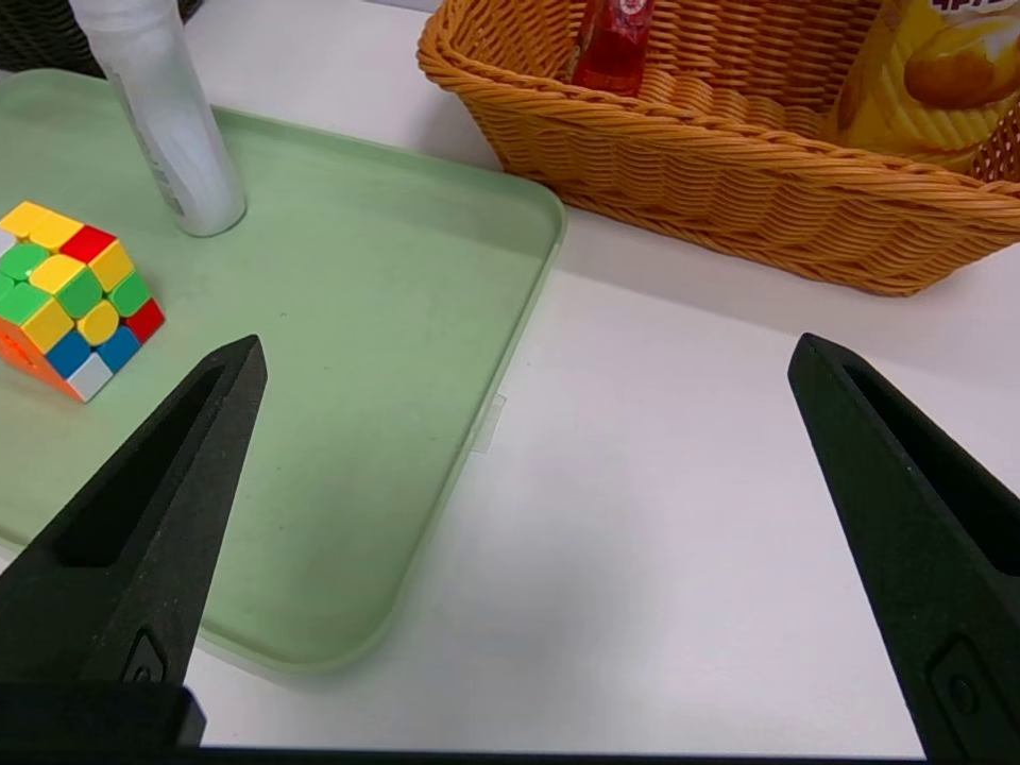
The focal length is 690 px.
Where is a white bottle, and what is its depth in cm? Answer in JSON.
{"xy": [188, 152], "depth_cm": 34.5}
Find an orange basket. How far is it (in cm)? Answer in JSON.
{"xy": [698, 160], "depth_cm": 29.6}
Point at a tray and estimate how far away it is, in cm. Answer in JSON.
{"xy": [377, 267], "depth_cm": 36.2}
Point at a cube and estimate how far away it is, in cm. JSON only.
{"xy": [41, 285], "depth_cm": 27.5}
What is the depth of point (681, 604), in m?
0.26
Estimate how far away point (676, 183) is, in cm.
32.2
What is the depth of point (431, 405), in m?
0.31
